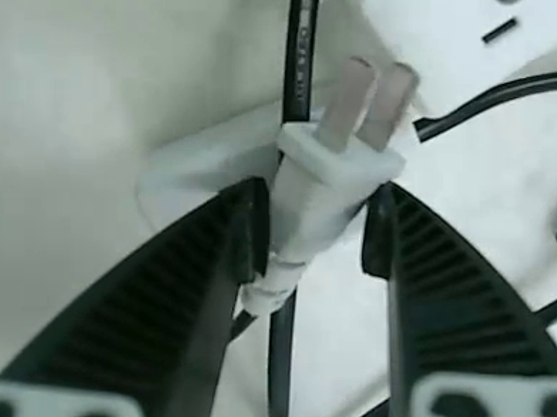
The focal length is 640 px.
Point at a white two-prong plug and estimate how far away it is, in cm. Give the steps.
Location: (334, 167)
Opposite edges: (278, 145), (356, 214)
Size in the image = sqrt((356 - 278)^2 + (214 - 145)^2) = 104 px
Actual size: about 2.0 cm
Depth = focal length * actual size / size in the image = 640 * 2.0 / 104 = 12.3 cm
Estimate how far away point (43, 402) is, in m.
0.074
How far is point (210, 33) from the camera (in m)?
0.134
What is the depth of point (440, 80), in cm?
11.8
